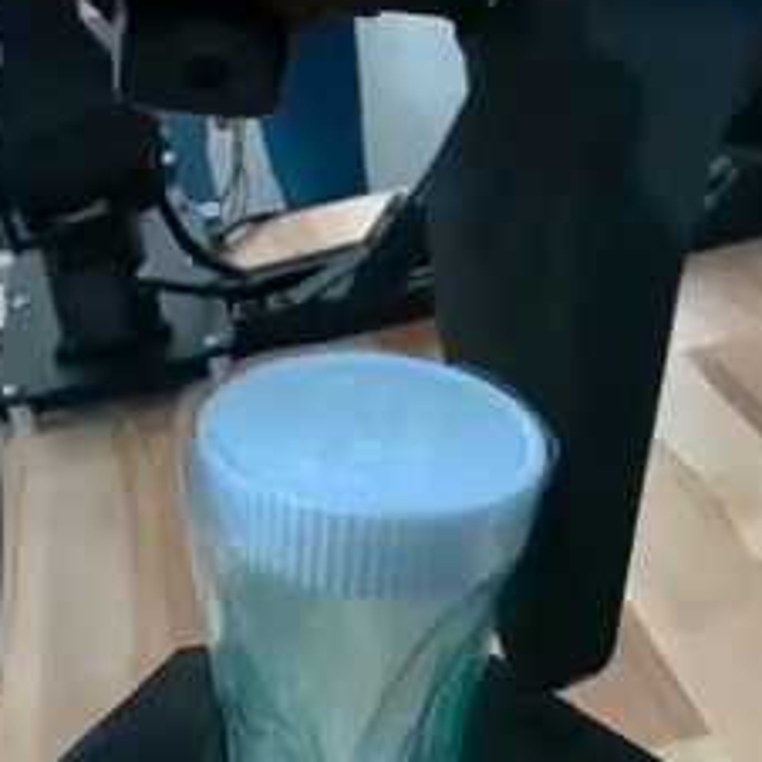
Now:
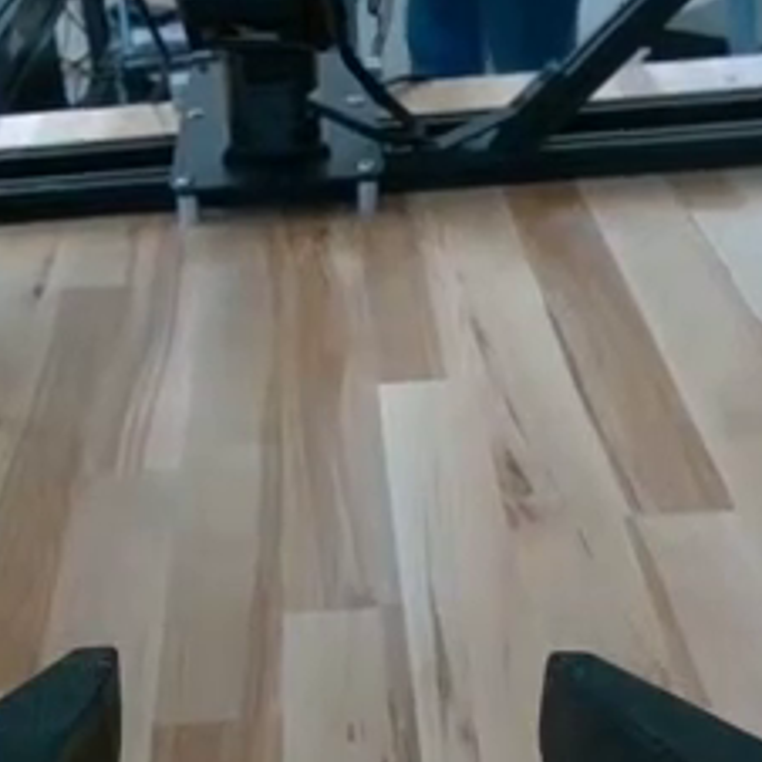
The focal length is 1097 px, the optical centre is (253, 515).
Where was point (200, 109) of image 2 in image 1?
[26, 297]
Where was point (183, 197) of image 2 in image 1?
[15, 406]
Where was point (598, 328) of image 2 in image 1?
hidden
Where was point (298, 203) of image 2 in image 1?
[146, 390]
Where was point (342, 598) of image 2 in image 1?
out of view
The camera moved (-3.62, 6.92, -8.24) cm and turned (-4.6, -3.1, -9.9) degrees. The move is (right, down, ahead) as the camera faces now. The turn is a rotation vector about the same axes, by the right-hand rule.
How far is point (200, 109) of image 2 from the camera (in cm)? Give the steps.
In image 1: (26, 297)
Lens distortion: small
With the camera's turn undone = (26, 297) rotated by (4.6, 3.1, 9.9) degrees = (132, 175)
Disparity in x = 132 - 200 = -68 px
Pixels from centre = 132 - 253 = -121 px
Depth = (focal length × move right - pixels from centre × move ahead) / disparity = (1097 × (-3.62) - (-121) × (-8.24)) / (-68) = (-3971.14 - 997.04) / (-68) = -4968.18 / (-68) = 73.1 cm
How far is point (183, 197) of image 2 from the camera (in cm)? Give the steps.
In image 1: (15, 406)
Lens distortion: small
With the camera's turn undone = (15, 406) rotated by (4.6, 3.1, 9.9) degrees = (103, 284)
Disparity in y = 284 - 197 = 87 px
Pixels from centre = 284 - 515 = -231 px
Depth = (focal length × move down - pixels from centre × move ahead) / disparity = (1097 × 6.92 - (-231) × (-8.24)) / 87 = (7591.24 - 1903.44) / 87 = 5687.8 / 87 = 65.4 cm
